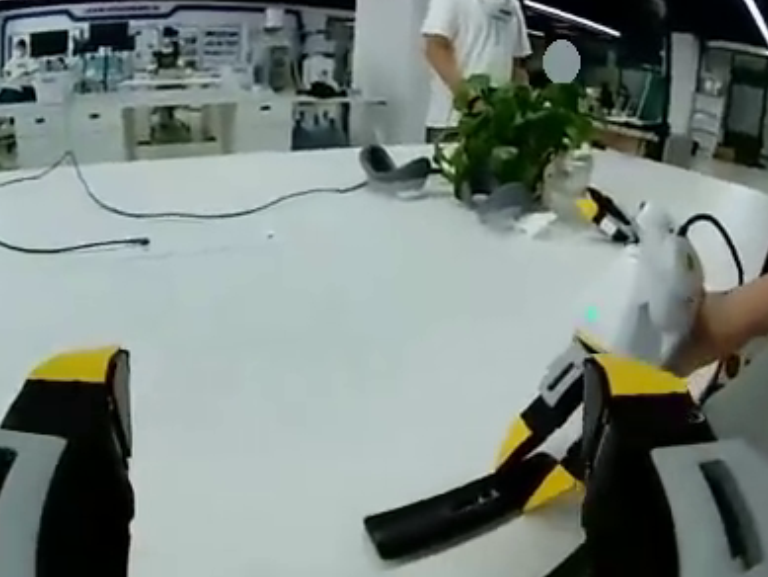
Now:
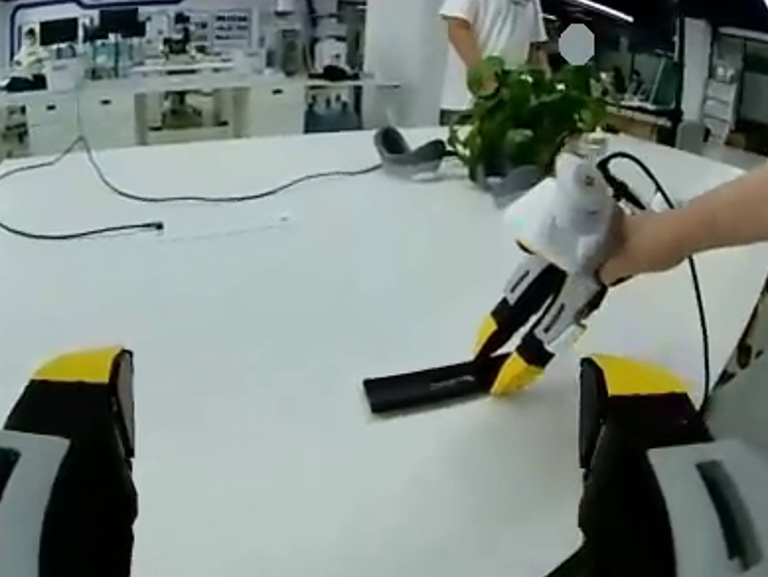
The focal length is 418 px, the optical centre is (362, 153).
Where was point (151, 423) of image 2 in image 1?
[137, 437]
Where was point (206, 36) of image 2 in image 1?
[195, 51]
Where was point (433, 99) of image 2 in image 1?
[420, 117]
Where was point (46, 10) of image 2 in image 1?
[37, 22]
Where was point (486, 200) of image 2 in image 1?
[471, 217]
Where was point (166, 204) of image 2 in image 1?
[153, 220]
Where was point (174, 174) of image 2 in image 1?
[162, 190]
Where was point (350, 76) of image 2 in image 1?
[338, 92]
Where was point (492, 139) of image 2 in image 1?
[478, 156]
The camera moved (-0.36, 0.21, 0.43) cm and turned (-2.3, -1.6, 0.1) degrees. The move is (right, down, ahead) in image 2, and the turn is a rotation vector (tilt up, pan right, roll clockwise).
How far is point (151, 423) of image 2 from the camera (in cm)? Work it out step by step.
Match in image 1: (137, 437)
Lens distortion: too large to triangulate
Depth ≈ 24.8 cm
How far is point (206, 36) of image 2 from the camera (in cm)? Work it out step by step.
Match in image 1: (195, 51)
Lens distortion: too large to triangulate
Depth ≈ 569.2 cm
